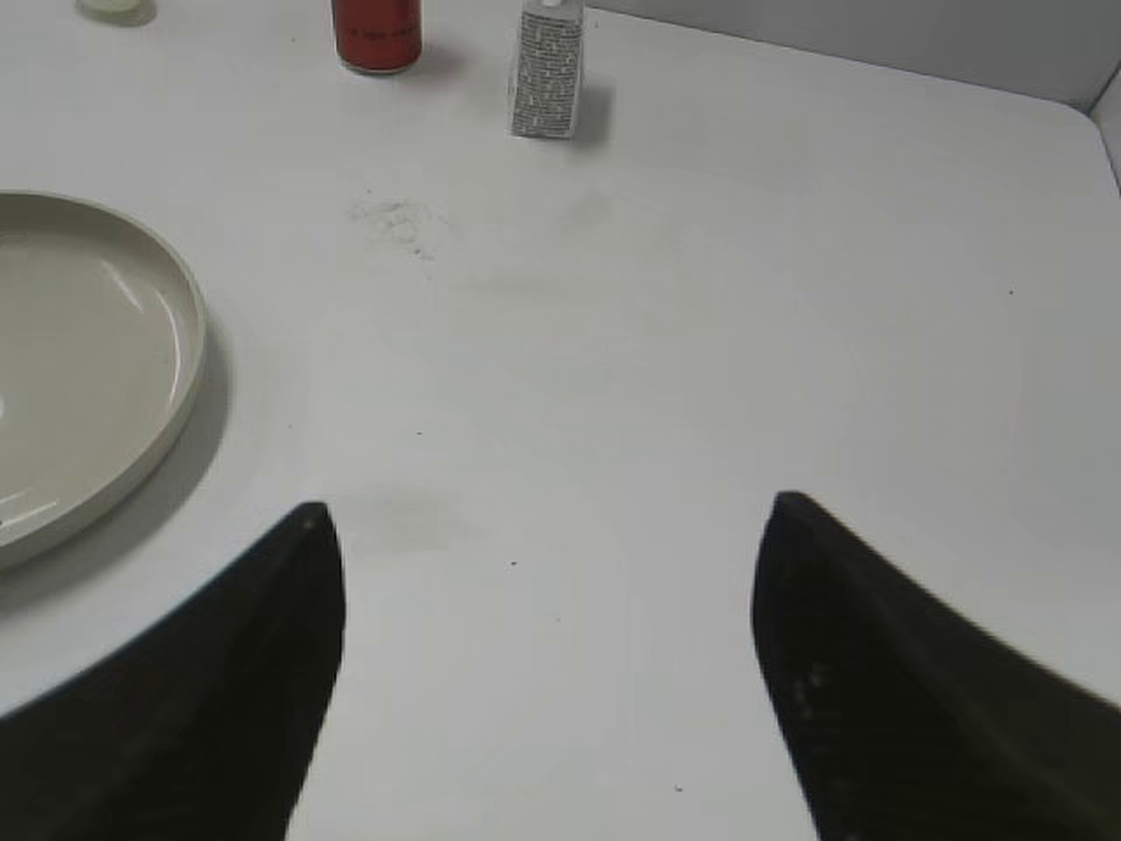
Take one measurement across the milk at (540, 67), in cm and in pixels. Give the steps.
True span: about 4.1 cm
Edges: (515, 64), (582, 72)
Apparent span = sqrt((582 - 515)^2 + (72 - 64)^2) = 67 px
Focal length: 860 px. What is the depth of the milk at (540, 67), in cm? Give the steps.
Distance = focal length * true span / apparent span = 860 * 4.1 / 67 = 52.6 cm
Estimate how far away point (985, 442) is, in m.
0.405
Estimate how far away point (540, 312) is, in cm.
45.7
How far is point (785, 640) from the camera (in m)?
0.109
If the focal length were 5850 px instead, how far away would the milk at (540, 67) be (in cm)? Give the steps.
Distance = focal length * true span / apparent span = 5850 * 4.1 / 67 = 358.0 cm
